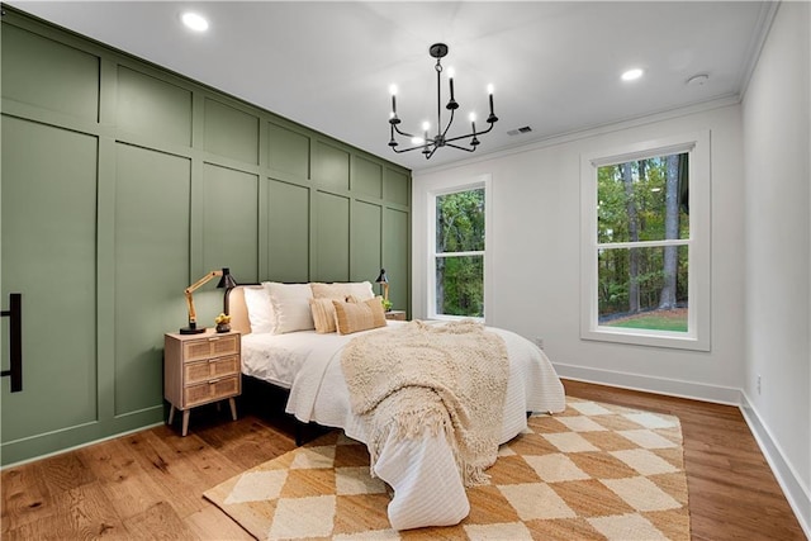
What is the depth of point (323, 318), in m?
3.096
